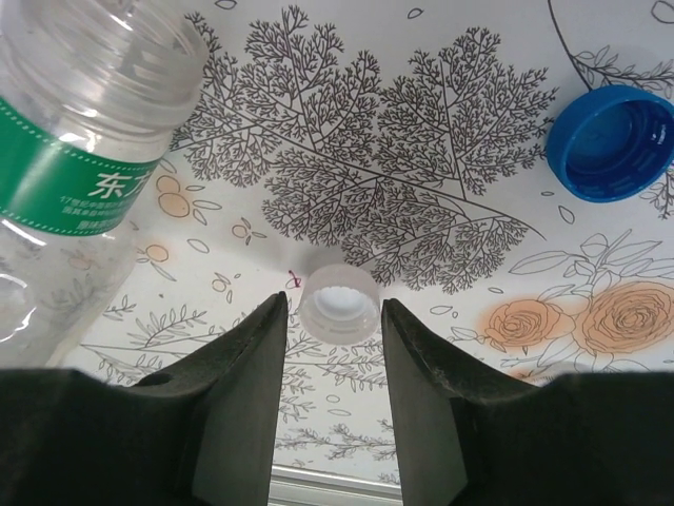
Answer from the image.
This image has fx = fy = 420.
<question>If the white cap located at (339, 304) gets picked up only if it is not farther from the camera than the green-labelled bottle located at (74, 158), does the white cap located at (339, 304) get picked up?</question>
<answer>no</answer>
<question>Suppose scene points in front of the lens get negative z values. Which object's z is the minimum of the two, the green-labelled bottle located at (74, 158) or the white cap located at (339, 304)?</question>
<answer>the white cap</answer>
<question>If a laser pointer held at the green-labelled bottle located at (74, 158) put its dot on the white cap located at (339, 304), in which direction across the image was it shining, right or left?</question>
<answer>right</answer>
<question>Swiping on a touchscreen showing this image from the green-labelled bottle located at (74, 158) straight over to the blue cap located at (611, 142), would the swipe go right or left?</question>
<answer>right</answer>
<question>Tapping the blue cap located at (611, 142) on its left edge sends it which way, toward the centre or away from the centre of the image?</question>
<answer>away from the centre</answer>
